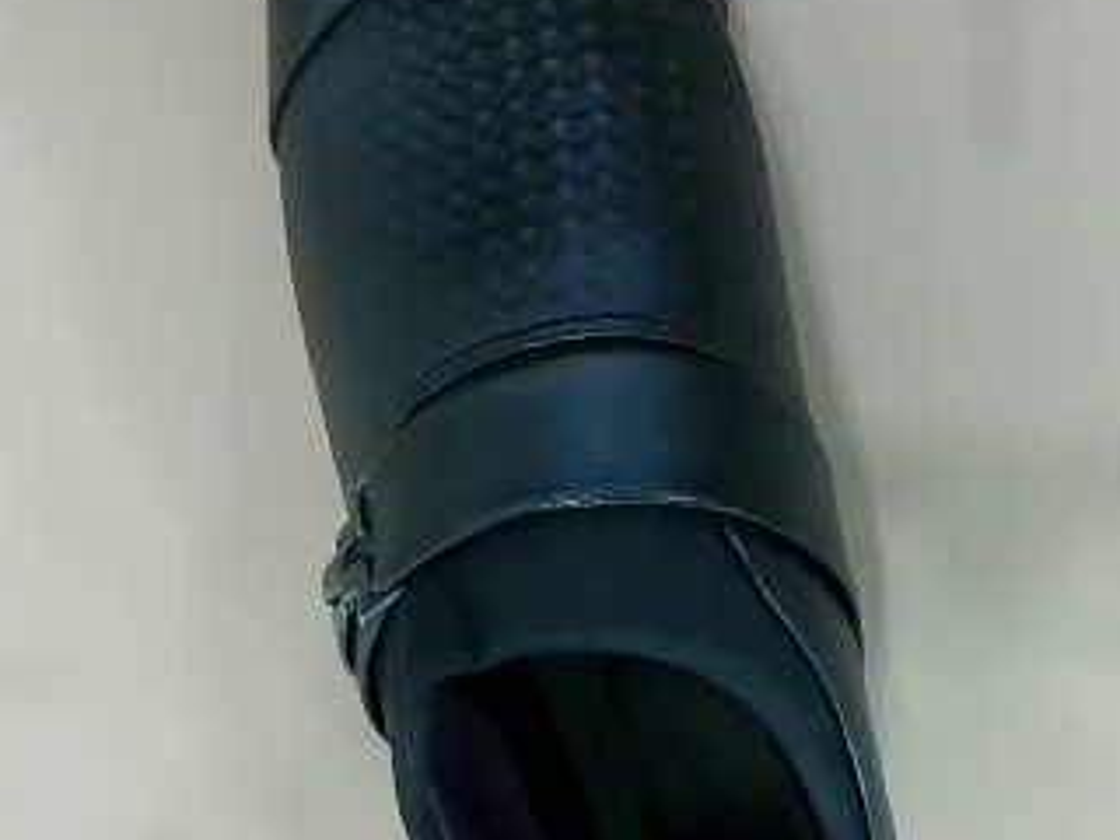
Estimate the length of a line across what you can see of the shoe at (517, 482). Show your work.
Real span ≈ 6.5 cm
Opposite edges: (350, 516), (810, 424)
Span in the image = √((810 - 350)² + (516 - 424)²) = 469 px
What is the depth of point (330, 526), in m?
0.25
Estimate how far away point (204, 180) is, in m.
0.23
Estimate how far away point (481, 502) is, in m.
0.16
